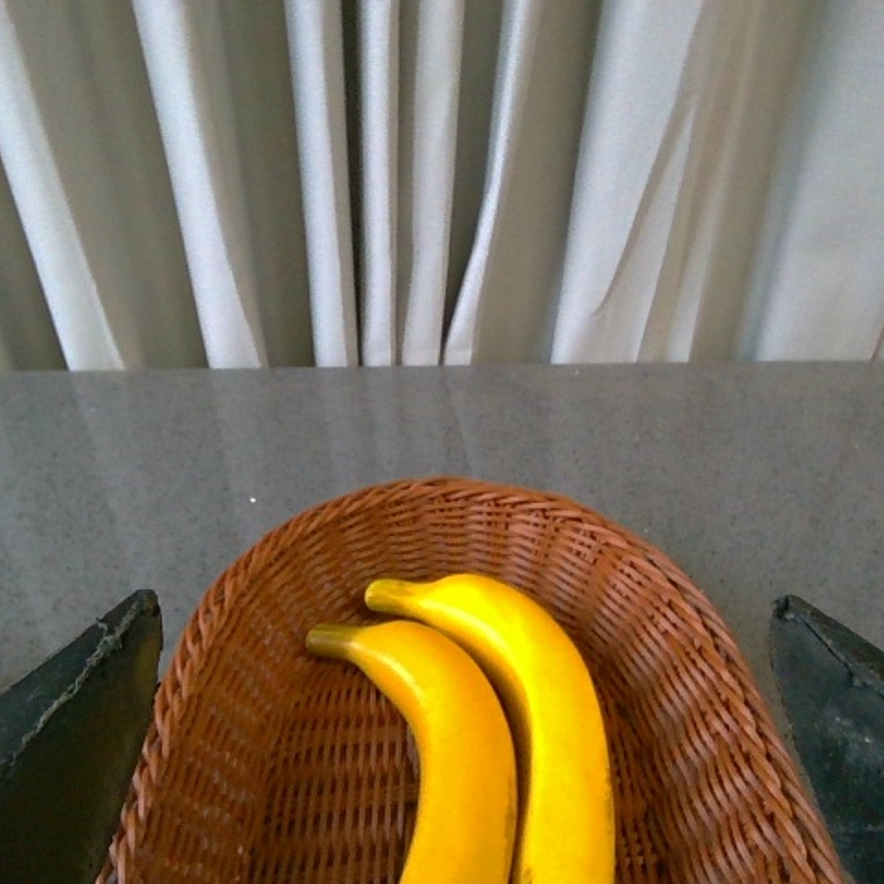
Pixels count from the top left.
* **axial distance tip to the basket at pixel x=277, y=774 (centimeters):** 13
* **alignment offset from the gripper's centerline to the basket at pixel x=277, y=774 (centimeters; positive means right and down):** -6, 21
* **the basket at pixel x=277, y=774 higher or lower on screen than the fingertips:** lower
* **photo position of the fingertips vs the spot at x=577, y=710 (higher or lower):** higher
